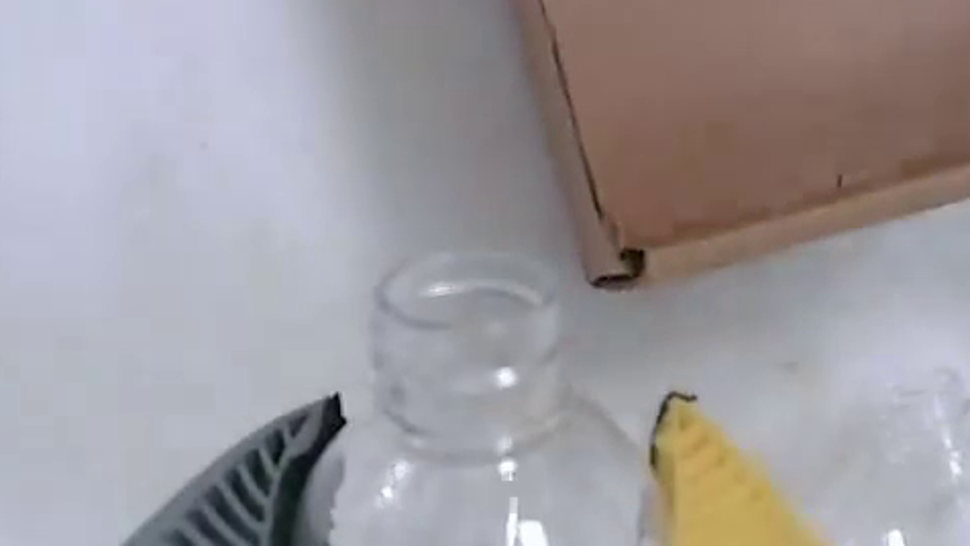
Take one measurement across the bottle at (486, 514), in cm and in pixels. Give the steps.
Actual span ≈ 5.1 cm
Edges: (304, 514), (659, 514)
Span in pixels = 659 − 304 = 355 px
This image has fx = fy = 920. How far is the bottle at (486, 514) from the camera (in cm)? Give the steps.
Depth = focal length × actual span ÷ span in pixels = 920 × 5.1 ÷ 355 = 13.2 cm
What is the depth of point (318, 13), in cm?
18.0
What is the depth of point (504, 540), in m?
0.122
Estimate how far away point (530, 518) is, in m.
0.123
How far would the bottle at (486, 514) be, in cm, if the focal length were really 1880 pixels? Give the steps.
Depth = focal length × actual span ÷ span in pixels = 1880 × 5.1 ÷ 355 = 27.0 cm
